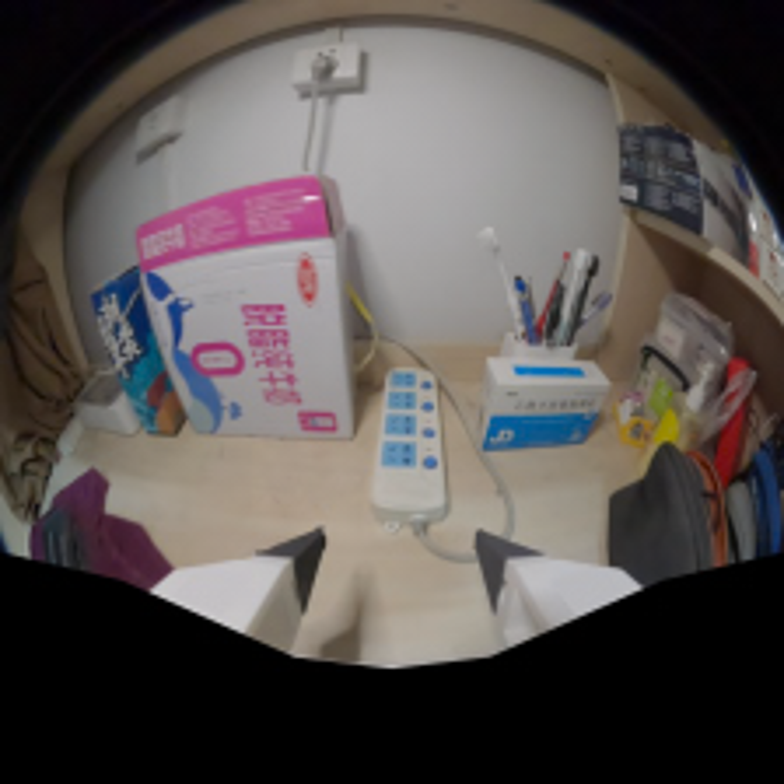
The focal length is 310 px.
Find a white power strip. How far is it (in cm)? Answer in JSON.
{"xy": [411, 481], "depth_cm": 27.0}
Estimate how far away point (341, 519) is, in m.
0.270
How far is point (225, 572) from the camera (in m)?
0.080
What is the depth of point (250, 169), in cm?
30.6
